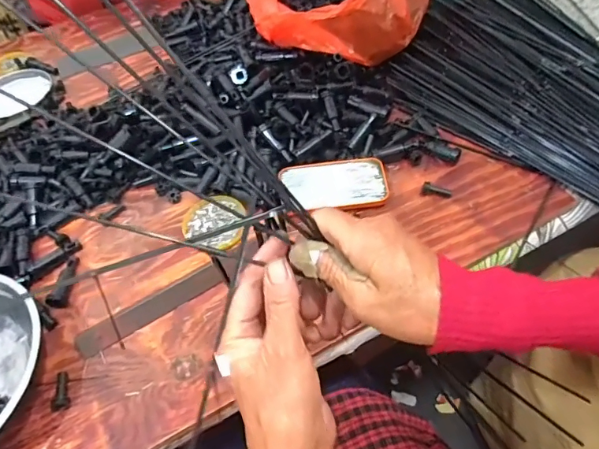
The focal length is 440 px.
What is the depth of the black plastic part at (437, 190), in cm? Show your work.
Endpoints: (421, 189), (452, 192)
Actual size ≈ 4.2 cm
Size in the image = sqrt((452 - 421)^2 + (192 - 189)^2) = 31 px
Depth = focal length * actual size / size in the image = 440 * 4.2 / 31 = 59.6 cm
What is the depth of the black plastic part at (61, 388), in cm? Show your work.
Endpoints: (65, 371), (59, 410)
Actual size ≈ 4.2 cm
Size in the image = sqrt((65 - 59)^2 + (410 - 371)^2) = 39 px
Depth = focal length * actual size / size in the image = 440 * 4.2 / 39 = 47.4 cm
